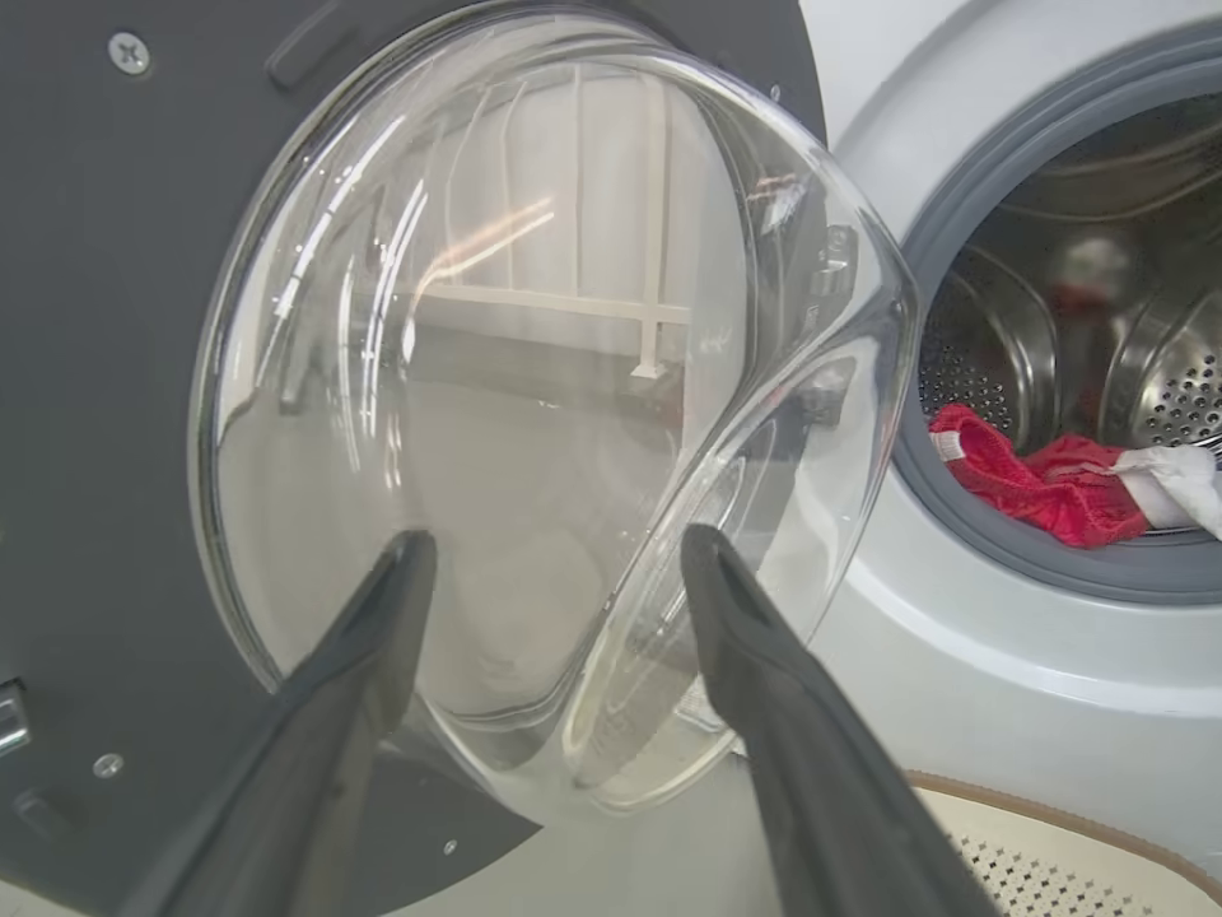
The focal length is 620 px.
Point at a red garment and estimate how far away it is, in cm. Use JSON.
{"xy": [1055, 488], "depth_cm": 46.2}
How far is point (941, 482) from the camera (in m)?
0.456
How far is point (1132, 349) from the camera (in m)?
0.621
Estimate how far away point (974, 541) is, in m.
0.454
